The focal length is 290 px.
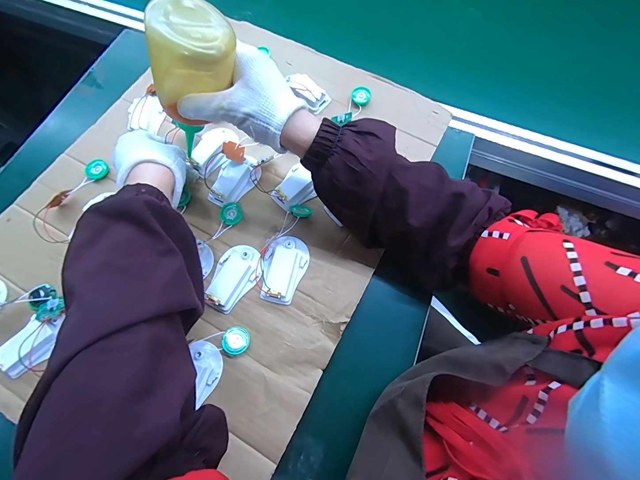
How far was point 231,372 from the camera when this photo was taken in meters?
0.308

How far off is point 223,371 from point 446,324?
0.393 meters

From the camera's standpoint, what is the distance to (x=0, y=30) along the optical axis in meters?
1.136

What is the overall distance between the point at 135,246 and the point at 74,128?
0.362 m

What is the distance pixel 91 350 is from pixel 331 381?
225mm

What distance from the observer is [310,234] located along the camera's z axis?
366 millimetres

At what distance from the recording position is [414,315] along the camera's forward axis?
13.48 inches

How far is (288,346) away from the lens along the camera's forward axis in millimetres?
318

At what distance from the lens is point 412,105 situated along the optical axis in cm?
43.1

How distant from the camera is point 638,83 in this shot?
39.07 inches

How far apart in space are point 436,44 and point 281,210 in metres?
1.263

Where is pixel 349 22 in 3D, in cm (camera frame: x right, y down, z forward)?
(13.4, -99.4, 132.2)

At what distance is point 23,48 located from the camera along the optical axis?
1204 millimetres

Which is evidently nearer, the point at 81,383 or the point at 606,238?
the point at 81,383

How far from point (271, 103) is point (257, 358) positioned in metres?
0.258

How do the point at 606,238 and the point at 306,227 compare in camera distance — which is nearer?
the point at 306,227

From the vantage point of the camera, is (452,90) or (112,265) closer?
(112,265)

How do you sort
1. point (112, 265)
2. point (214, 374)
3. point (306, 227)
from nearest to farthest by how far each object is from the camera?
point (112, 265) → point (214, 374) → point (306, 227)

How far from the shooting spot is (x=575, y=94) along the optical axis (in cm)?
111.4

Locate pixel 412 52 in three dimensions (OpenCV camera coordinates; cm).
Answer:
(40.7, -82.9, 127.9)

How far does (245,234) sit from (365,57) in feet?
4.524

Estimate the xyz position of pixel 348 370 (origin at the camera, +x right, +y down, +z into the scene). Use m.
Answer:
(0.032, 0.144, 0.321)

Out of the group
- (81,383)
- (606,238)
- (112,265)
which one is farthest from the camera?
(606,238)
